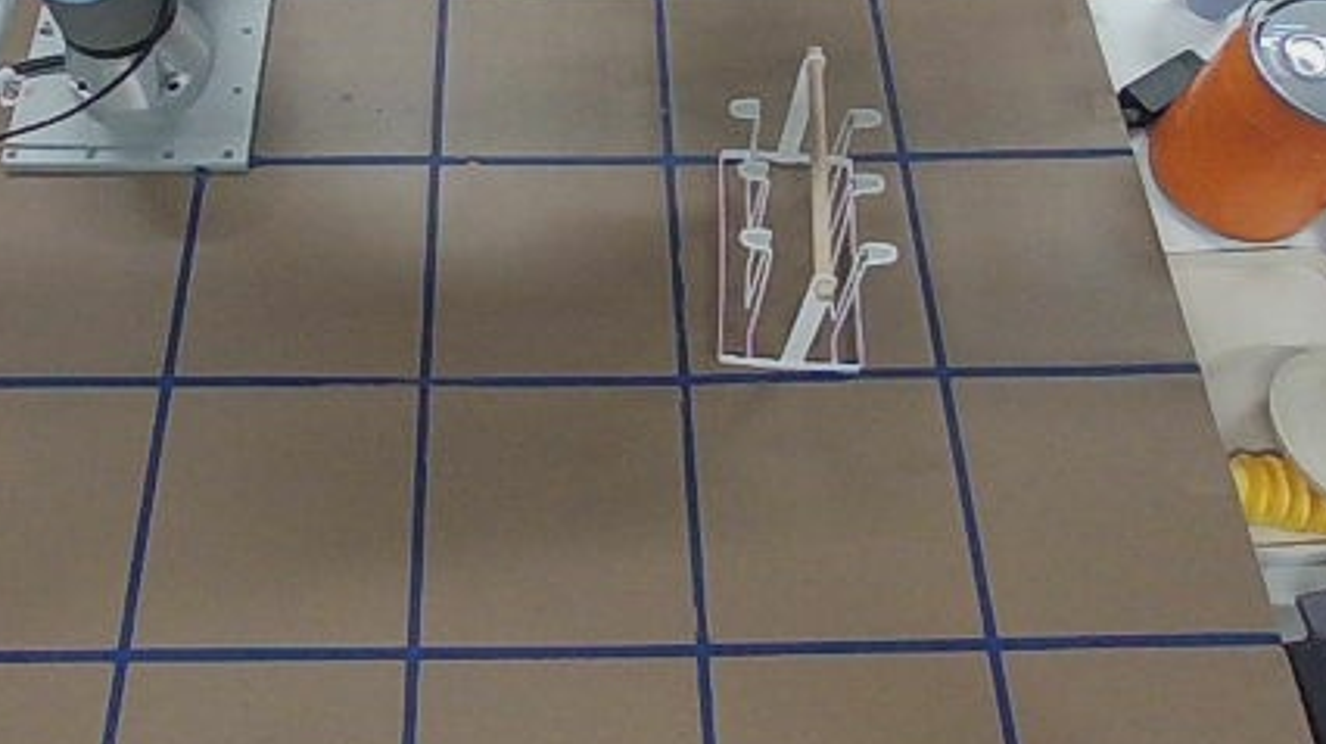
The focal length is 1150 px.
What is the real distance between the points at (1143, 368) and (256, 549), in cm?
81.7
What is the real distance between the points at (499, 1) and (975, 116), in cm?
52.5
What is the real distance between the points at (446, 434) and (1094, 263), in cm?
64.4
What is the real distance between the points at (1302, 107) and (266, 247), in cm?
98.3
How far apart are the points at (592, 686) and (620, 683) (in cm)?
2.3
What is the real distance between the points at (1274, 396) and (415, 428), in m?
0.821
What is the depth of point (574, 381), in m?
1.059
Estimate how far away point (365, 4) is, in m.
1.283
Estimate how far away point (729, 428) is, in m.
1.035
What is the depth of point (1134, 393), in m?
1.049
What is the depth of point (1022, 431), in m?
1.032
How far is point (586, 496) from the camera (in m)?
1.007
